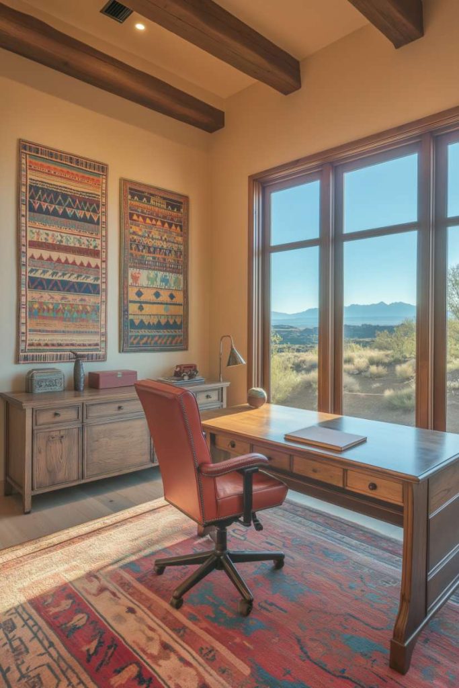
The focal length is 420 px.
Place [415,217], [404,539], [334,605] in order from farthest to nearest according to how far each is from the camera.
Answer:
[415,217] → [334,605] → [404,539]

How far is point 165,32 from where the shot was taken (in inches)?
137

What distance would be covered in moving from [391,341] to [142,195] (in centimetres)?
268

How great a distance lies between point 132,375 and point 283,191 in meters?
2.30

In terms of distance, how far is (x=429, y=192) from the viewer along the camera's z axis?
307 cm

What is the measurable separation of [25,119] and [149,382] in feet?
8.74

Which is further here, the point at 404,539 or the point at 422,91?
the point at 422,91

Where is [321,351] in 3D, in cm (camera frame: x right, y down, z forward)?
(81, 7, 373)

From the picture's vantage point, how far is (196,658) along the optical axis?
1700mm

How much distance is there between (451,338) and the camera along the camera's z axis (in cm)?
304

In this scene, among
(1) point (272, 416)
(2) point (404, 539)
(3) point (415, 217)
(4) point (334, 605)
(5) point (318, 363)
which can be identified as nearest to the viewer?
(2) point (404, 539)

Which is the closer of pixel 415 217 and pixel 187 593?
pixel 187 593

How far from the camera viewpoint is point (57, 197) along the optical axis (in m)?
3.57

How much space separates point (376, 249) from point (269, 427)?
190cm

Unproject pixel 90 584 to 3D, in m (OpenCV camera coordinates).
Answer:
(-0.71, 1.23, 2.17)

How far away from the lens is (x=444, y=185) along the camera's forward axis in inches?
120

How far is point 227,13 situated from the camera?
10.3ft

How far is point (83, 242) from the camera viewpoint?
3.74m

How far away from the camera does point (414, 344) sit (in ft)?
10.6

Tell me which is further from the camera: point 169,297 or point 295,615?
point 169,297

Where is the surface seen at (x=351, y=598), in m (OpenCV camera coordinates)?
(0.60, 1.25, 2.09)

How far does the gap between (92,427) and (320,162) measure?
2.93 meters

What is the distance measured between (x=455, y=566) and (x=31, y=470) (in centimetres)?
267
